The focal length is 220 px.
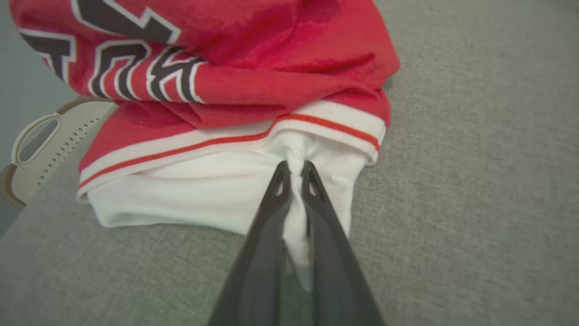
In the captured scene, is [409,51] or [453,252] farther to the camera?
[409,51]

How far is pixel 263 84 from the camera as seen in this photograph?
9.6 centimetres

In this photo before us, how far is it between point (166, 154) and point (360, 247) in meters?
0.10

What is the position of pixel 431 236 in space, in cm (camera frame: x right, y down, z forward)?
(6.1, 3.4, 9.2)

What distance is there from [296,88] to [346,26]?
0.06 metres

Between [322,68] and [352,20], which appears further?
[352,20]

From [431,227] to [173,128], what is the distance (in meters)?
0.13

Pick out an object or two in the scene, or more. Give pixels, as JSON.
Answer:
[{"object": "beige perforated basket", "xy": [40, 144]}]

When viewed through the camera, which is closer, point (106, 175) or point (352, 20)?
point (106, 175)

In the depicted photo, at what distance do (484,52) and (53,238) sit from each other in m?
0.29

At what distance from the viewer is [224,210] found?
0.335 feet

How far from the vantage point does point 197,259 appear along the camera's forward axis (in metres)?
0.10

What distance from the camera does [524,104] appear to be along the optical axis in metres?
0.12

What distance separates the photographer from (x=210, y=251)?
0.10m

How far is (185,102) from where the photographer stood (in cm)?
10.8

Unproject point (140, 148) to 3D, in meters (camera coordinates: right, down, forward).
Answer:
(-0.076, -0.004, 0.112)

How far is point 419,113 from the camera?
4.88 inches

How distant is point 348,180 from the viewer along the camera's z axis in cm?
10.3
